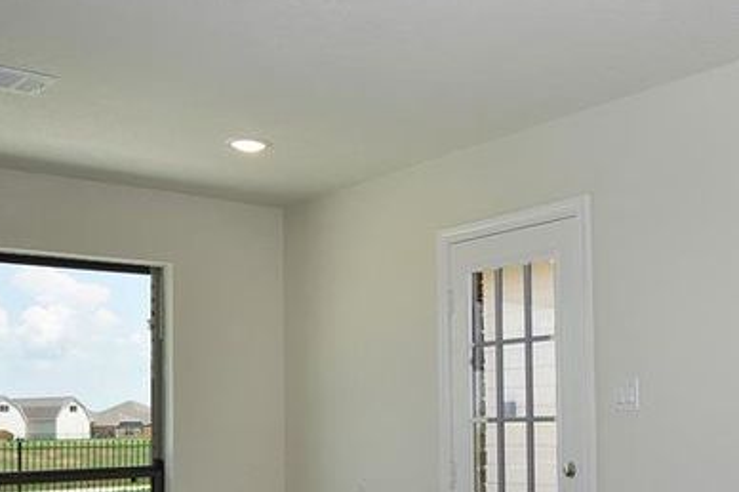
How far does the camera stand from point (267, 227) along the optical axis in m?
5.88

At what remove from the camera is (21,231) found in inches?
203

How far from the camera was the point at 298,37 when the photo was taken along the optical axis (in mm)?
3323

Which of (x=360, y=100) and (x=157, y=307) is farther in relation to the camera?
(x=157, y=307)

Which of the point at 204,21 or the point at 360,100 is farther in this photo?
the point at 360,100

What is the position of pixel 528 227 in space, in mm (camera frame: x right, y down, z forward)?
(673, -78, 4205)

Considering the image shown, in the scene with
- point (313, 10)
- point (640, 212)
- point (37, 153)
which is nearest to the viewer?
point (313, 10)

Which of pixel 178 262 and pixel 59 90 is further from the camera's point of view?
pixel 178 262

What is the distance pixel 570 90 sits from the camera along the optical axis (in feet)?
12.3

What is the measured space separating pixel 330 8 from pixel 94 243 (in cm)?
265

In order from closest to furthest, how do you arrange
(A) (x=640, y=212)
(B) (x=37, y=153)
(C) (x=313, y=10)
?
(C) (x=313, y=10) < (A) (x=640, y=212) < (B) (x=37, y=153)

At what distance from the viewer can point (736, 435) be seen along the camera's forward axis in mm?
3187

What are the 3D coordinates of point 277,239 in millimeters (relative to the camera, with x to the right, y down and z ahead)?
(-502, -24, 5911)

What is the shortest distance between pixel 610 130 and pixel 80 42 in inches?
73.3

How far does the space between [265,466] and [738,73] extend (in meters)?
3.47

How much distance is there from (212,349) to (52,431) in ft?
2.89

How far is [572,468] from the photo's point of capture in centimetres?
380

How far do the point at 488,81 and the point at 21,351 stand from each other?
110 inches

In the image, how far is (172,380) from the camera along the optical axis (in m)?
5.42

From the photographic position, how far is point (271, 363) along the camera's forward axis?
5775mm

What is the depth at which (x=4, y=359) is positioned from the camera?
5.10m

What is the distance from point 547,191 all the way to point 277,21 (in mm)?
1415

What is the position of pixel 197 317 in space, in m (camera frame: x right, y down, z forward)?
(-0.89, 0.39, 5.56)
